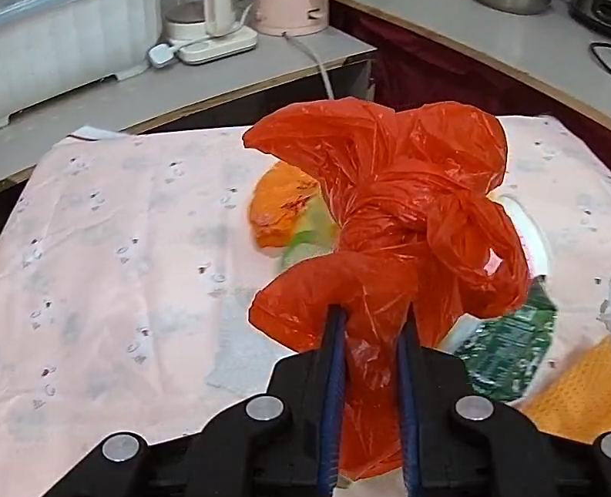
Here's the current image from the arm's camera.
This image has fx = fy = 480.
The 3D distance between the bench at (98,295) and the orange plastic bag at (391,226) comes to 321mm.
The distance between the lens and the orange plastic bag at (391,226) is 137mm.
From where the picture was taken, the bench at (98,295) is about 380mm away.
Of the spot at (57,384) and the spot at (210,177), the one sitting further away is the spot at (210,177).
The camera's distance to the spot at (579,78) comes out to 570mm.
